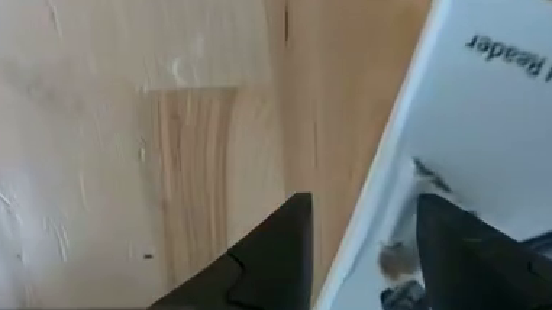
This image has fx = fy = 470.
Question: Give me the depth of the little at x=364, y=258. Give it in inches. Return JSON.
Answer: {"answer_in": 6.4}

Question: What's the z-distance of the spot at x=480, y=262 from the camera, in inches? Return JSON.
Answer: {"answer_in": 2.8}

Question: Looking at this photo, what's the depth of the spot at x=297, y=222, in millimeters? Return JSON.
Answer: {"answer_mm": 88}

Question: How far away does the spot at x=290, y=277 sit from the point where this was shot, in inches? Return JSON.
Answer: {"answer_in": 2.8}

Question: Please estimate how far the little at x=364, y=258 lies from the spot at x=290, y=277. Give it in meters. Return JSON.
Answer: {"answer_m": 0.098}

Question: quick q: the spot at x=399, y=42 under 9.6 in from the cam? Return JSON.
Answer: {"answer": true}

